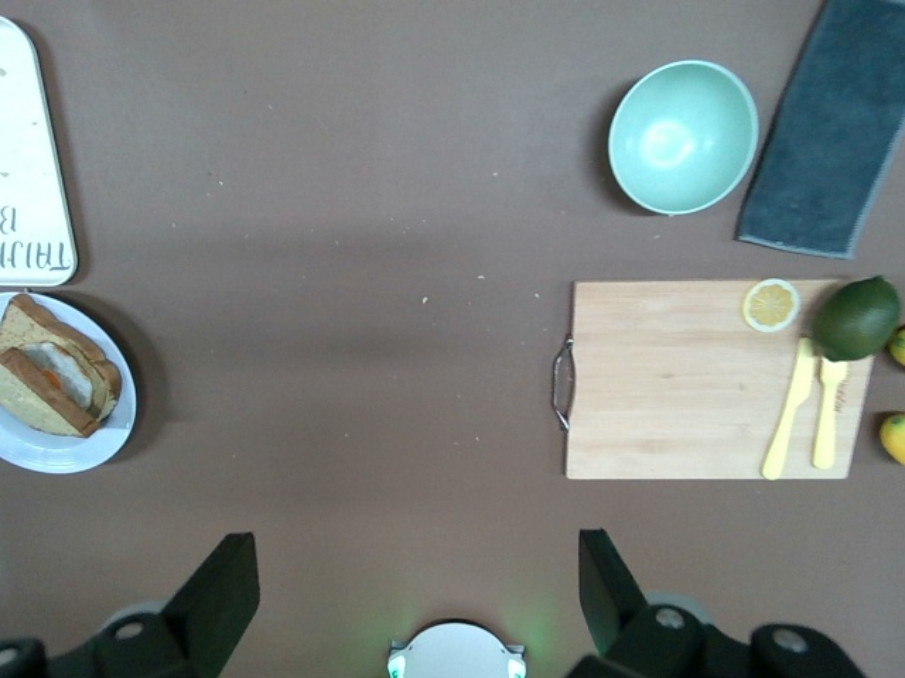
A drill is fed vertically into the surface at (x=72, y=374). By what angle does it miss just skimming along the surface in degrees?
88
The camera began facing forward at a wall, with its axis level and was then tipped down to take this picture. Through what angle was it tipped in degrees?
73
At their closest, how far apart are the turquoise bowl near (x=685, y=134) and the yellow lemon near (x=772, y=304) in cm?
11.2
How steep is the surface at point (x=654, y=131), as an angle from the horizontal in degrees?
6
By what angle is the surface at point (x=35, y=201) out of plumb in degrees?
89
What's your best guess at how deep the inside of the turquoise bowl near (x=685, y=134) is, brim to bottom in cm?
3.8
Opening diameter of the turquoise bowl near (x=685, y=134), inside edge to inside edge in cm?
12.4
